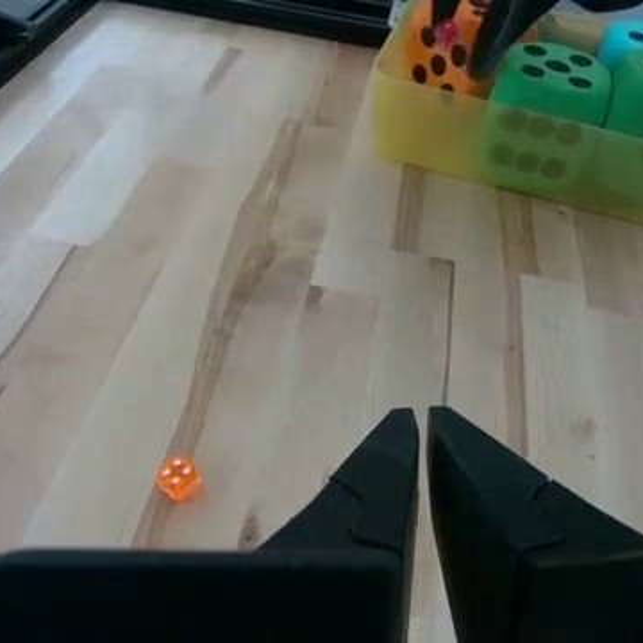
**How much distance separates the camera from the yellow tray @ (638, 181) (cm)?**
About 40.6 cm

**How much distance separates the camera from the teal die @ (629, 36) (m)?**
About 0.452 m

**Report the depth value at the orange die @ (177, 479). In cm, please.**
About 25.5 cm

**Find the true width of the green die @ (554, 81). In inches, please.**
About 2.9 in

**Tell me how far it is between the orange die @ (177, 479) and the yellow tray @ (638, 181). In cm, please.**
About 35.7 cm

